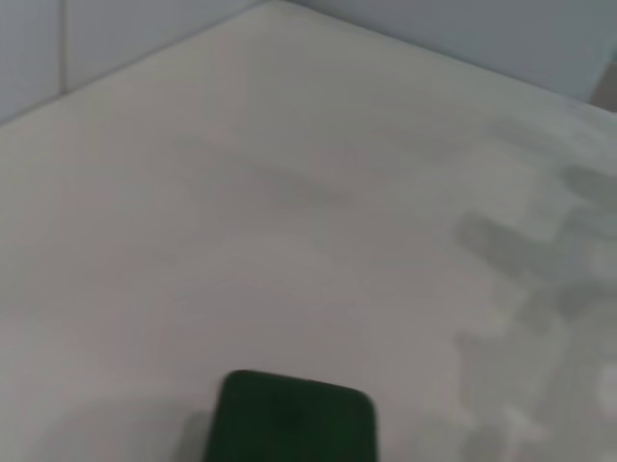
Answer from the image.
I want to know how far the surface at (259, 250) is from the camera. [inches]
13.8 inches.
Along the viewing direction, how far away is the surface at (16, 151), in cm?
37.4 centimetres.
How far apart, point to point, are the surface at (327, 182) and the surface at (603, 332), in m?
0.203 metres.
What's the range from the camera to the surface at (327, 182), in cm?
42.4 centimetres.
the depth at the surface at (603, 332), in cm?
36.3 centimetres.
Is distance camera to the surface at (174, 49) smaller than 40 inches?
Yes.
